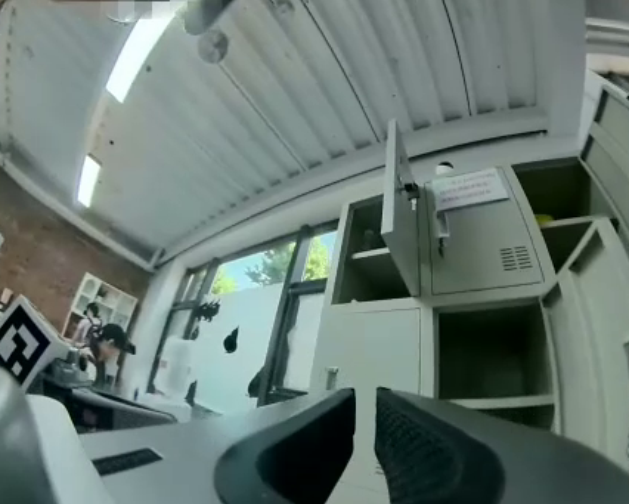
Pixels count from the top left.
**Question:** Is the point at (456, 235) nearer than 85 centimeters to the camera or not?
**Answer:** yes

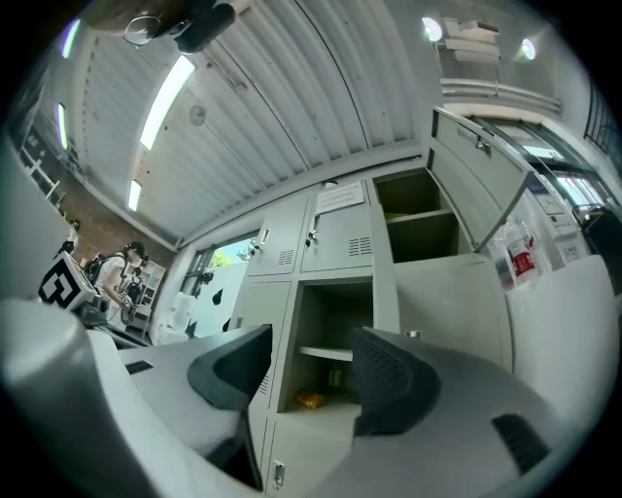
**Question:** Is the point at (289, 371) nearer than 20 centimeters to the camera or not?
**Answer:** no

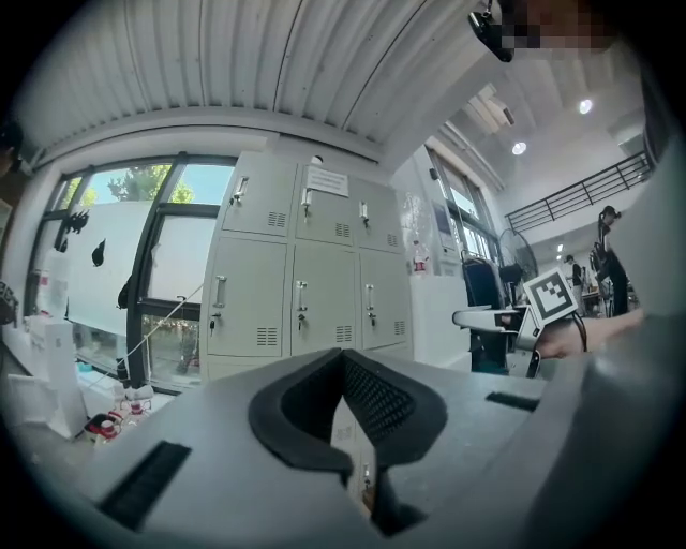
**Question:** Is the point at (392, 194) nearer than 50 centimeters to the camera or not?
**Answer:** no

